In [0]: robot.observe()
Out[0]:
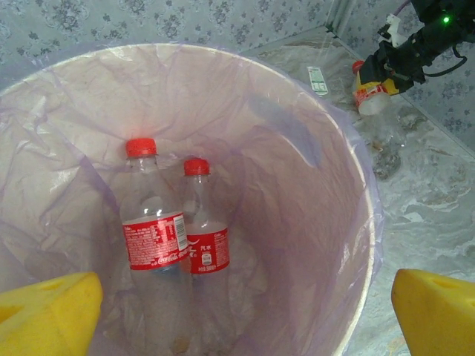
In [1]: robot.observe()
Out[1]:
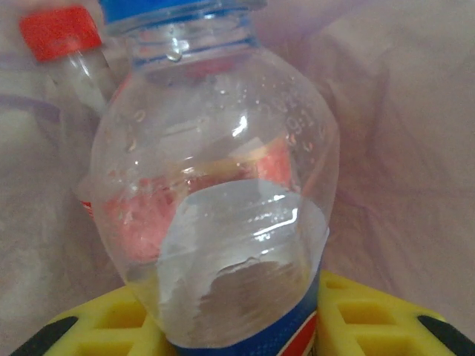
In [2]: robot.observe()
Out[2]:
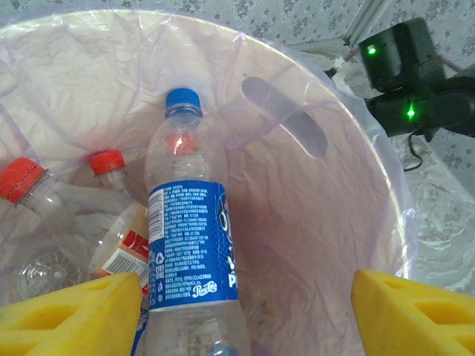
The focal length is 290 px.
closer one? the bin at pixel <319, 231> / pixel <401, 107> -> The bin at pixel <319, 231>
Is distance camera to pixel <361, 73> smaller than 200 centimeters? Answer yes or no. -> Yes
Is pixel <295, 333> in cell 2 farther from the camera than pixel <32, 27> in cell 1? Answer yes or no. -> Yes
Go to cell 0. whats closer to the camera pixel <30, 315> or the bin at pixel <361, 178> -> Pixel <30, 315>
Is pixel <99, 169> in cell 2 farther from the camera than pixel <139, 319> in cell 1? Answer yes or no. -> Yes
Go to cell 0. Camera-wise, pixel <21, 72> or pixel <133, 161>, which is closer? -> Pixel <21, 72>
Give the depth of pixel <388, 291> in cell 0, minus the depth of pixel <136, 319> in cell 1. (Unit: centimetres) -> 38.4 centimeters
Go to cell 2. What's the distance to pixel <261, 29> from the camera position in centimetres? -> 64.5 centimeters
